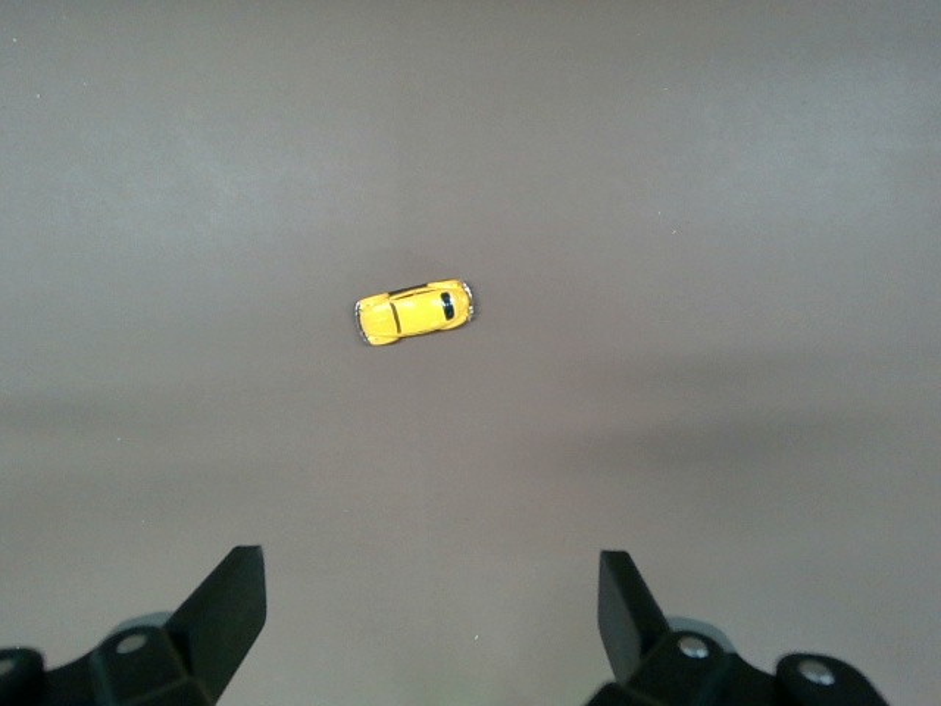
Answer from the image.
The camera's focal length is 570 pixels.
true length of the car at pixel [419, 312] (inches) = 4.3
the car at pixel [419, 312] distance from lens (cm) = 52.7
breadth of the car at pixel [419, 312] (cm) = 4.4
